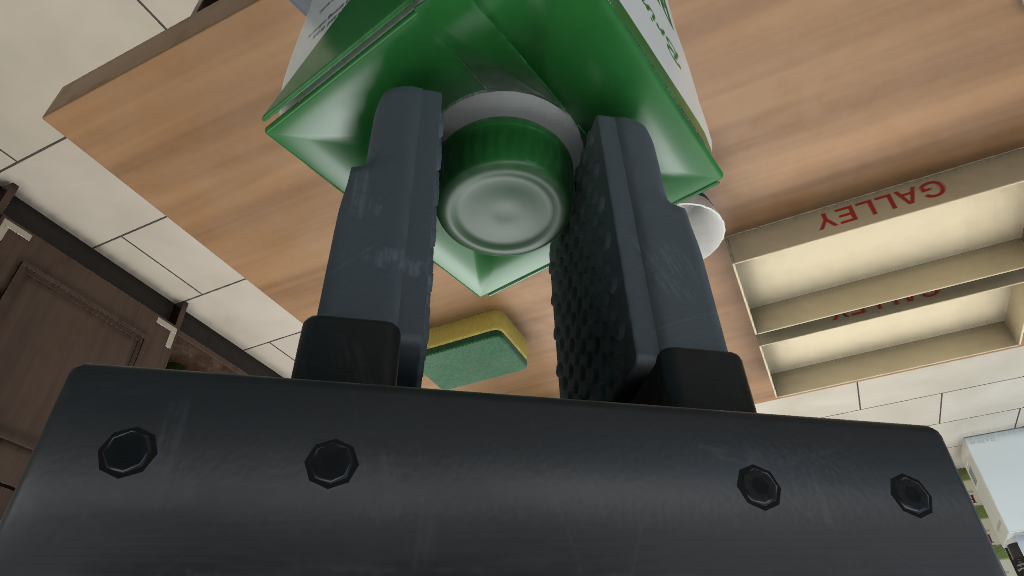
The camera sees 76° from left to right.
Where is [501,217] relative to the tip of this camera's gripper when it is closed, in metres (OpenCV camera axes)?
(0.000, 0.008, -0.007)

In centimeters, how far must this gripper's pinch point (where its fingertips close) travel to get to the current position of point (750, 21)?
32.2

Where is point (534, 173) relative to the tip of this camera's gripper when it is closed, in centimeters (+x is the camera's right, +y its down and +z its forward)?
(0.6, 0.1, -1.5)

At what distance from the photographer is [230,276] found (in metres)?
1.96

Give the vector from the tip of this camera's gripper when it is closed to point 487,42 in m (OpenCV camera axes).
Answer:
(-0.002, -0.021, -0.018)

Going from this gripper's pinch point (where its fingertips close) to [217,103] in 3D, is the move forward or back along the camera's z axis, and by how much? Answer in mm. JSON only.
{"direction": "forward", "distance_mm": 293}

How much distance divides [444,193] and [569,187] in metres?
0.02

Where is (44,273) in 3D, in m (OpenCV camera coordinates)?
(-1.159, -0.036, 1.631)

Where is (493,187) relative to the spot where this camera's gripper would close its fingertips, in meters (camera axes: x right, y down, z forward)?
(-0.001, 0.003, -0.013)

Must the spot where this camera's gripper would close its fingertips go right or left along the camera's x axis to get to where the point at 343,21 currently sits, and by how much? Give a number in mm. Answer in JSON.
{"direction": "left", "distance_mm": 30}

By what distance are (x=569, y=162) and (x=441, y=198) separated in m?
0.03

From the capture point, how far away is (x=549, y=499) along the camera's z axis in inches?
2.49

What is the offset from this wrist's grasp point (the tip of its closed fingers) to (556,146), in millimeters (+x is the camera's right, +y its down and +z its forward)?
(10, -5, -10)

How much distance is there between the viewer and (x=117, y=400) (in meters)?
0.06

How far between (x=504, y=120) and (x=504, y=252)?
0.086ft

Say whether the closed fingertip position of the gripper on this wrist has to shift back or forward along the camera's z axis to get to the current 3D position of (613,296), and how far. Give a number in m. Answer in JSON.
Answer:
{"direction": "back", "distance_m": 0.033}

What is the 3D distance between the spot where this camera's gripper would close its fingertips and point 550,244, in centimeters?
2.0

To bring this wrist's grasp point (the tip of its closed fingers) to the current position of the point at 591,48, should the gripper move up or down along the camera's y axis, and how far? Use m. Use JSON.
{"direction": "up", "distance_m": 0.020}

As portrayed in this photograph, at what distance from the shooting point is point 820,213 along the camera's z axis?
1.649 feet

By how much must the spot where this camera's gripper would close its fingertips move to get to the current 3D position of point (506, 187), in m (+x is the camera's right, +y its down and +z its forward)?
(0.001, 0.003, -0.012)
